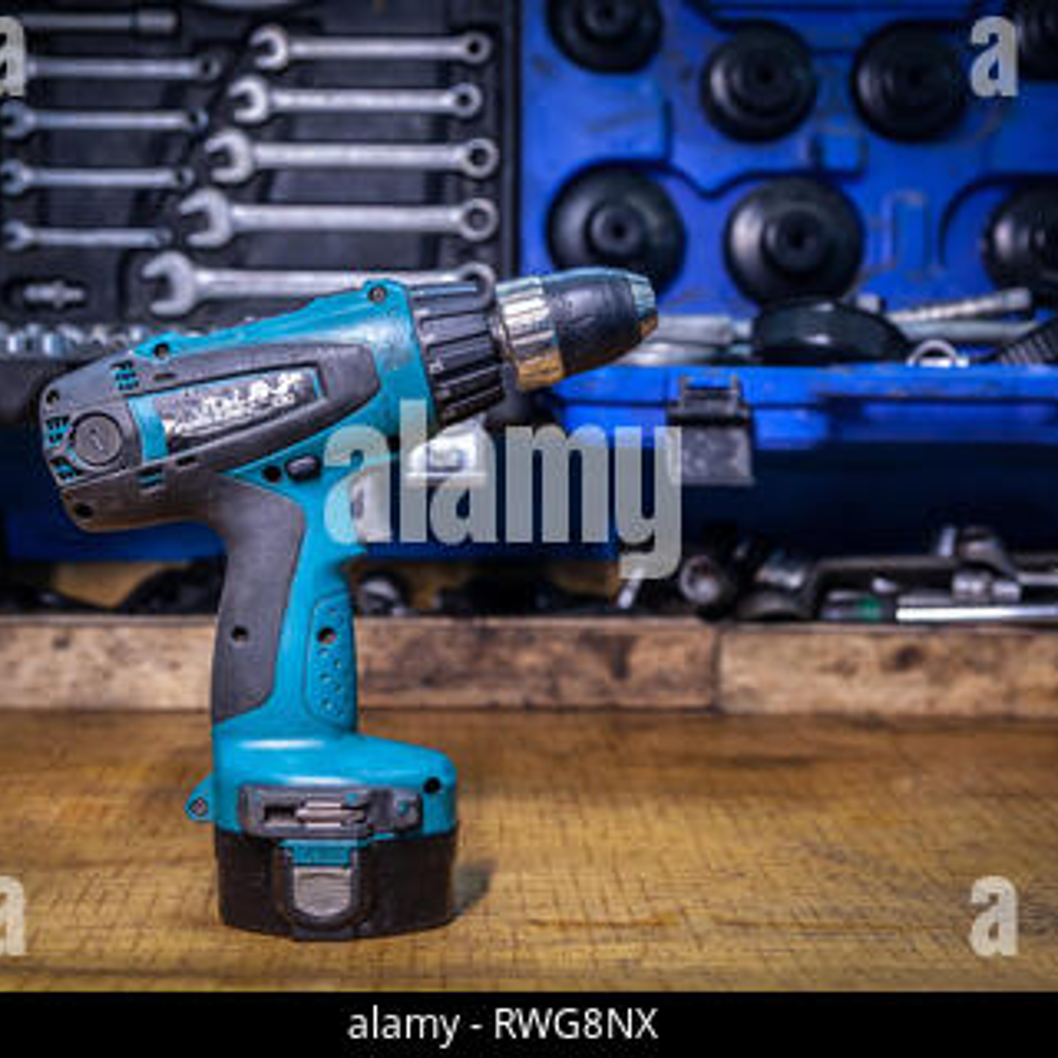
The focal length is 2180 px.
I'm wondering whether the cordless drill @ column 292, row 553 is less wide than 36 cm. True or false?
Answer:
true
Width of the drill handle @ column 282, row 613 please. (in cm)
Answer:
5
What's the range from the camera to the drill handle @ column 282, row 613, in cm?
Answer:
80
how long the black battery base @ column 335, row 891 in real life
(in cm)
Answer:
8
